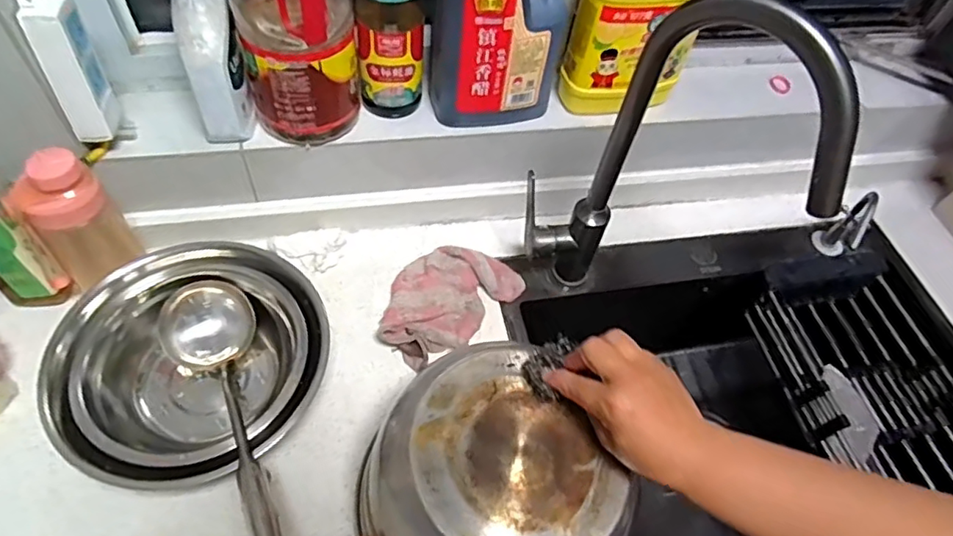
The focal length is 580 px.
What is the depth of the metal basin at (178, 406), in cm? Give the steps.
Opposite edges: (39, 367), (327, 365)
Real size ≈ 28.2 cm
Size in pixels = √((327 − 39)² + (367 − 365)²) = 288 px
Depth = focal length × real size ÷ size in pixels = 580 × 28.2 ÷ 288 = 56.8 cm
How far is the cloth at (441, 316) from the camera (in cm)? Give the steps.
Opposite edges: (388, 347), (488, 255)
Real size ≈ 16.1 cm
Size in pixels = √((488 − 388)² + (347 − 255)²) = 136 px
Depth = focal length × real size ÷ size in pixels = 580 × 16.1 ÷ 136 = 68.7 cm
